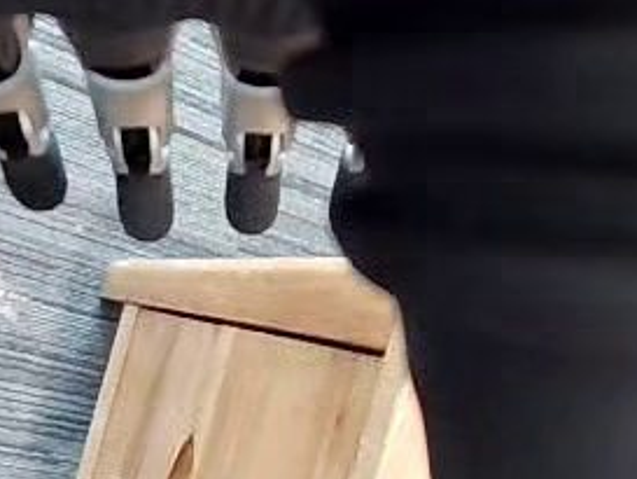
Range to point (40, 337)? 0.603 metres
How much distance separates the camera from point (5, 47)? 0.114 metres
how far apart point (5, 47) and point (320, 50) 0.070 metres
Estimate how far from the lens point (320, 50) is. 0.068 metres
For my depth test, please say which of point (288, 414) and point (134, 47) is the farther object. point (288, 414)
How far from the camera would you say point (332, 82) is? 0.067 metres
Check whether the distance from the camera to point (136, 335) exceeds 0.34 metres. yes
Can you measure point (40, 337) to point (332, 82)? 0.601 metres
